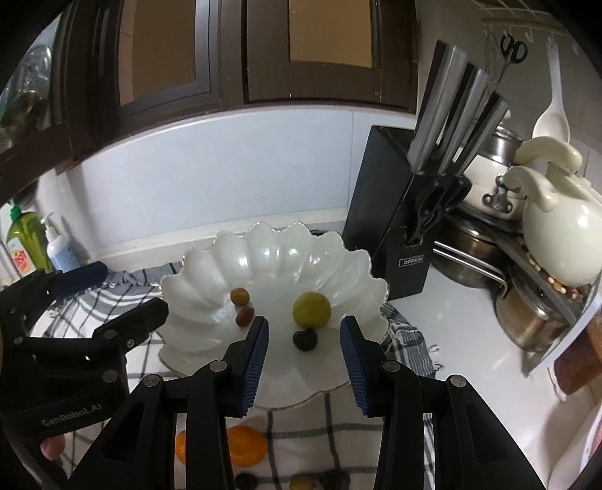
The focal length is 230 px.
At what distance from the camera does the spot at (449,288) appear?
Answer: Along the camera's viewing axis, the spot at (449,288) is 13.7 inches out.
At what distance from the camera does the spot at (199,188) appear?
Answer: Along the camera's viewing axis, the spot at (199,188) is 14.1 inches out.
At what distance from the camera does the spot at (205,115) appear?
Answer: Along the camera's viewing axis, the spot at (205,115) is 12.4 inches out.
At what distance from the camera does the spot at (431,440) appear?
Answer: Along the camera's viewing axis, the spot at (431,440) is 6.4 inches out.
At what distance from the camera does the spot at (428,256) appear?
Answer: Along the camera's viewing axis, the spot at (428,256) is 12.0 inches out.
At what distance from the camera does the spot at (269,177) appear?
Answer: Along the camera's viewing axis, the spot at (269,177) is 14.9 inches out.
